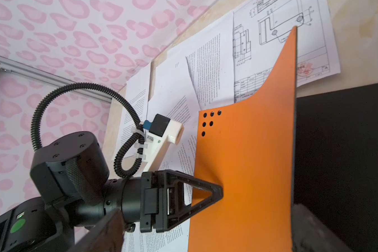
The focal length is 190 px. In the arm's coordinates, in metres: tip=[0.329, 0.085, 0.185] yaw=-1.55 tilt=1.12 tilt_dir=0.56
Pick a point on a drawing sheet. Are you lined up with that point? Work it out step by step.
Drawing sheet: at (281, 12)
Where the gripper would land, going straight down: (318, 208)
Gap right in the picture ≈ 0.007 m (measured in the arm's xy plane; from this camera angle, the point appears left of the landing spot)
Gap up in the picture ≈ 0.267 m
Picture right, in the arm's axes = (cos(yaw), sin(yaw)) = (cos(-1.55), sin(-1.55)) = (0.021, -1.000)
Picture up, in the arm's axes = (-sin(yaw), cos(yaw)) = (1.000, 0.021)
Move = gap right * picture right + gap up * picture up = 0.007 * (0.021, -1.000) + 0.267 * (1.000, 0.021) = (0.267, -0.001) m
Target = tip + move = (0.329, 0.085) + (0.267, -0.001) = (0.596, 0.084) m
Distance to move = sqrt(0.267^2 + (-0.001)^2) = 0.267 m
Lined up (within 0.02 m)? 0.267 >= 0.02, so no
